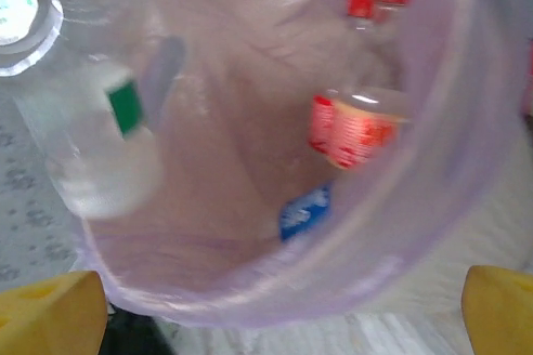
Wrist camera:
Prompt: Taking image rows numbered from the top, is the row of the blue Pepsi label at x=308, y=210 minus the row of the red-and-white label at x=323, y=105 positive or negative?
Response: positive

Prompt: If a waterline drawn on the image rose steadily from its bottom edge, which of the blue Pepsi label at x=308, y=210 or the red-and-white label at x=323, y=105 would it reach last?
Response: the red-and-white label

